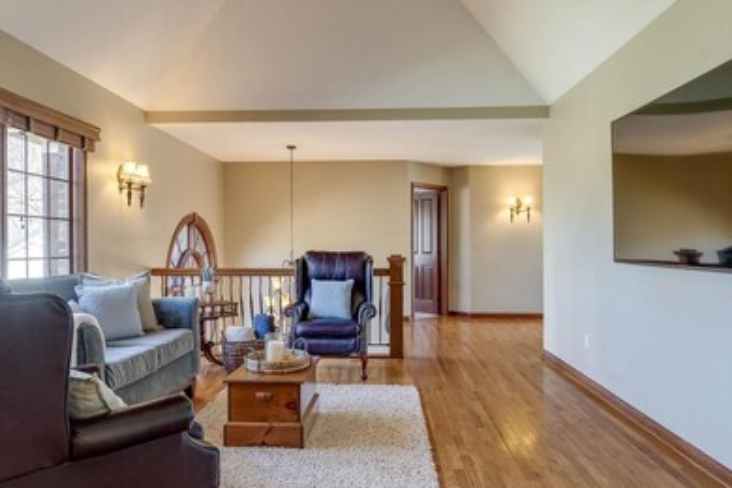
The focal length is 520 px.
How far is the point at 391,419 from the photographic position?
11.4ft

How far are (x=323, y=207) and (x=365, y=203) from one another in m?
0.64

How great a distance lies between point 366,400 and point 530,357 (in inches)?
88.0

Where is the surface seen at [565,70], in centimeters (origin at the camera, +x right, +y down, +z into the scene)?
(168, -147, 442)

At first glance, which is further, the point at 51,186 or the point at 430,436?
the point at 51,186

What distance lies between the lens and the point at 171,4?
4.32m

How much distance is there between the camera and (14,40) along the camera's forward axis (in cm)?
348

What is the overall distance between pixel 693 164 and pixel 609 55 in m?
1.44

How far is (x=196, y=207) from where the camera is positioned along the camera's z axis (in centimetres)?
688

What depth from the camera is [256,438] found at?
2.98 m

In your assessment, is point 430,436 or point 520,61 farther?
point 520,61

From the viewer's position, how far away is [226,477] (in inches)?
102

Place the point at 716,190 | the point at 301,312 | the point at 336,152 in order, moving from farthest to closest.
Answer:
the point at 336,152 → the point at 301,312 → the point at 716,190

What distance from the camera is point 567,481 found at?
2.64m

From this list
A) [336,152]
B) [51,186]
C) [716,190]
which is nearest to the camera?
[716,190]

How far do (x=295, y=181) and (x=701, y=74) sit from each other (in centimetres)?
596

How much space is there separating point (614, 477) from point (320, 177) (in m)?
6.04

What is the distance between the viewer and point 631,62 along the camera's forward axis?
352cm

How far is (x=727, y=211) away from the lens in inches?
98.5

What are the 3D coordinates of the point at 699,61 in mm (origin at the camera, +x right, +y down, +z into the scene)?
(1769, -975, 2798)

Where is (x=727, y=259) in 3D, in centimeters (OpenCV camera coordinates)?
(172, 7, 251)

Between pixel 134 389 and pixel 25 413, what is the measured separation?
5.81ft

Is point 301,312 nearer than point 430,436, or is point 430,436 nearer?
point 430,436
